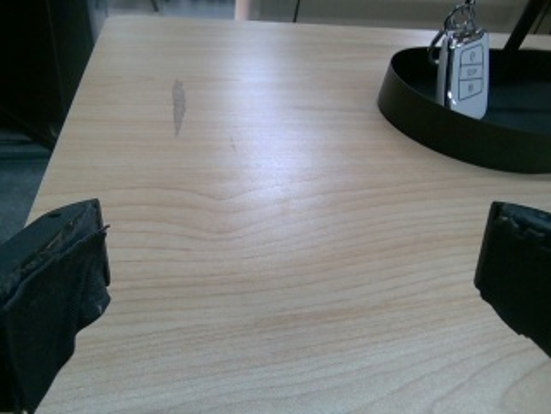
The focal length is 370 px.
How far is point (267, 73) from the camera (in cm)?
34.1
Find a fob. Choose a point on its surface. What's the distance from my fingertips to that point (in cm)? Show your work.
Where the fingertips would meet: at (287, 228), depth ≈ 11.2 cm
Fob: at (462, 88), depth ≈ 26.8 cm
Ahead = object depth - fingertip depth = 26.8 - 11.2 = 15.6 cm
Right of the fingertips ≈ 14.2 cm
Down from the fingertips ≈ -9.2 cm
Straight-line distance = √(ahead² + right² + down²) = √(15.6² + 14.2² + (-9.2)²) = 23.0 cm
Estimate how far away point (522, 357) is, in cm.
14.2
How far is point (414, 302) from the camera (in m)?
0.157
